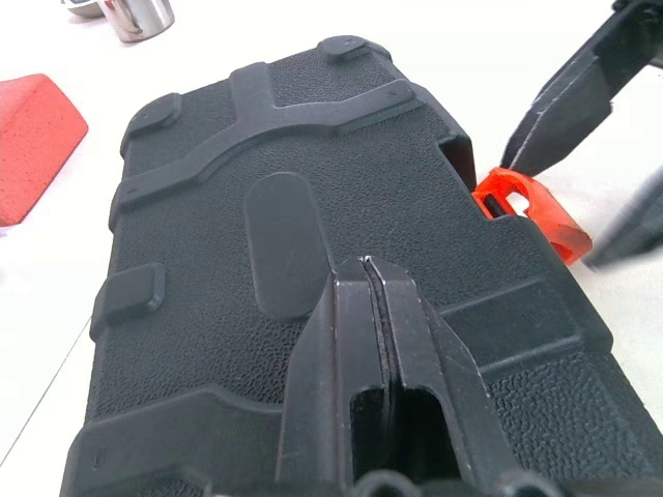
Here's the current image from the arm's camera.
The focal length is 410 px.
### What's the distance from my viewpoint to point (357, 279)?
Estimated at 0.07 metres.

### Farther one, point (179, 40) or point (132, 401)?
That would be point (179, 40).

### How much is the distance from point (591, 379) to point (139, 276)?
Around 0.13 metres, point to point.

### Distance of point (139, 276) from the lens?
Depth: 0.13 metres.

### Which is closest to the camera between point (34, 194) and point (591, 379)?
It looks like point (591, 379) is nearer.

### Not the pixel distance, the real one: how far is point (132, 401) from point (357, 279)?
Roughly 0.08 metres in a straight line.

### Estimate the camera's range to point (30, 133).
Depth: 0.28 metres.

